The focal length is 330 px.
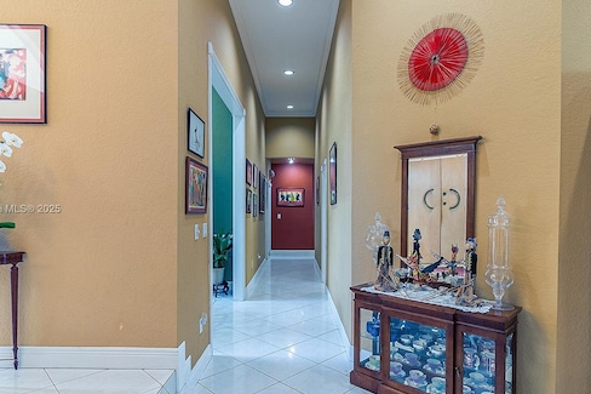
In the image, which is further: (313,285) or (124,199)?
(313,285)

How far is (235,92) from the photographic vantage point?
412cm

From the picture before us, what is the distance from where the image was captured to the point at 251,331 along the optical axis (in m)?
3.58

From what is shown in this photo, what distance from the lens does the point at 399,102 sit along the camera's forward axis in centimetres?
267

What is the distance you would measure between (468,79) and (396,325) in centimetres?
176

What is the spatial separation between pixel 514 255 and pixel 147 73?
2.66m

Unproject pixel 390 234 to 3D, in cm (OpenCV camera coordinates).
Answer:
(76, 30, 266)

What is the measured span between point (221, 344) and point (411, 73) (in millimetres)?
2950

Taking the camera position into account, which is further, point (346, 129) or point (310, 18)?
point (310, 18)

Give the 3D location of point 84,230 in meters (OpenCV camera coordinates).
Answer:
(-1.42, 0.23, 2.23)

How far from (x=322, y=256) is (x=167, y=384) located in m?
4.42

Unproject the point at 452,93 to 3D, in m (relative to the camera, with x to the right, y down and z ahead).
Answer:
(1.11, -0.72, 2.40)

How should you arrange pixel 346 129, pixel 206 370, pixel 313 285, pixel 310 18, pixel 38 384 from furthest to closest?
1. pixel 313 285
2. pixel 310 18
3. pixel 346 129
4. pixel 206 370
5. pixel 38 384

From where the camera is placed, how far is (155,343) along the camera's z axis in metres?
2.19

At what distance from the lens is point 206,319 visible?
9.45 ft

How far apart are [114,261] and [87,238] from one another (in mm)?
238

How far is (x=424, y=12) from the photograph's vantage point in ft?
8.38

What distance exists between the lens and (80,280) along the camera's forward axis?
2210mm

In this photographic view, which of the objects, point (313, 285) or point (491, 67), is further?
point (313, 285)

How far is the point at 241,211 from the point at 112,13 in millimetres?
2868

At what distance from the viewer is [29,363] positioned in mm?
2171

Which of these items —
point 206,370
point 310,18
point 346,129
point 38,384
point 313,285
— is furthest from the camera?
point 313,285

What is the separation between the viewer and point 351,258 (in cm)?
287
